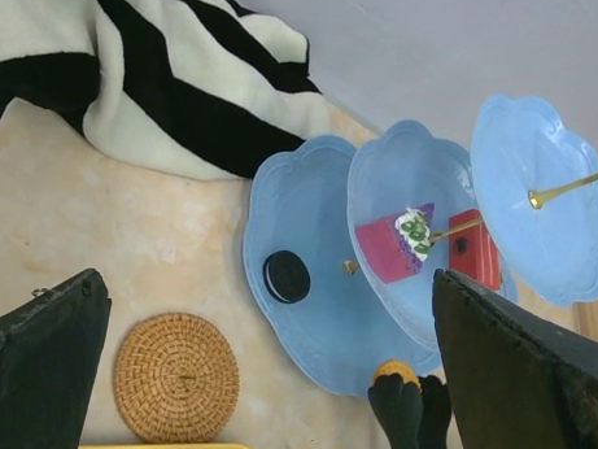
Q1. Which would the camera see as farther away: the spot at (121, 445) or the spot at (313, 157)?
A1. The spot at (313, 157).

Q2. What's the camera depth reading for the spot at (96, 383)?
A2. Around 14.7 inches.

Q3. Tell me: the spot at (239, 434) or the spot at (466, 162), which is nearer the camera?
A3. The spot at (239, 434).

